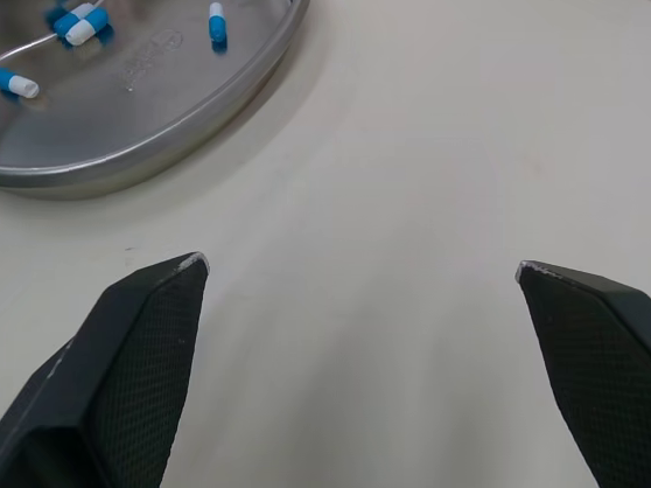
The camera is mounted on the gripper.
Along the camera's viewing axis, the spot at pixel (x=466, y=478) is 4.7 inches out.
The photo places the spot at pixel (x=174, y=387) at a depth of 3.2 inches.
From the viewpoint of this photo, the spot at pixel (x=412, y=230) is 6.4 inches away.
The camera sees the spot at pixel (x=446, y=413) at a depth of 5.1 inches.
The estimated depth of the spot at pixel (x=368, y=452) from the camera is 5.0 inches.
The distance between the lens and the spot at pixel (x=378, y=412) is 5.2 inches.
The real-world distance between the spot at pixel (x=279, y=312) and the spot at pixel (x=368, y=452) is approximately 2.0 inches.
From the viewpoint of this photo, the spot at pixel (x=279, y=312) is 5.8 inches away.
